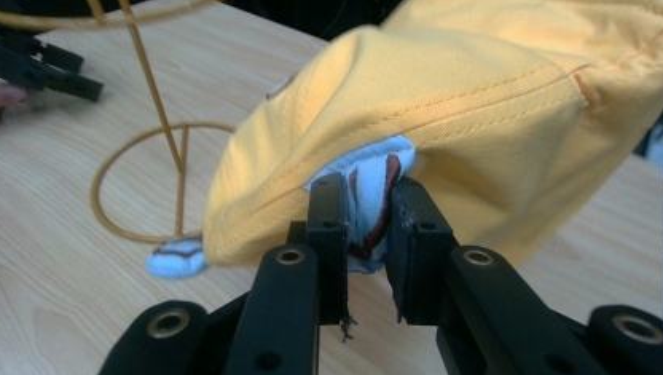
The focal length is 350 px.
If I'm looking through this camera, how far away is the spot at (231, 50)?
Roughly 51.1 cm.
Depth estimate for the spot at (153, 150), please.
Roughly 35.8 cm.
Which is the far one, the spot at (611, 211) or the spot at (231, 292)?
The spot at (611, 211).
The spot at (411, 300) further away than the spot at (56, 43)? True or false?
False.
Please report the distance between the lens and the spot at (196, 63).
Roughly 48.3 cm.
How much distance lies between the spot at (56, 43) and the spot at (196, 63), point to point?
Roughly 21.5 cm.
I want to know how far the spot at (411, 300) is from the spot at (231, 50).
Roughly 51.5 cm.
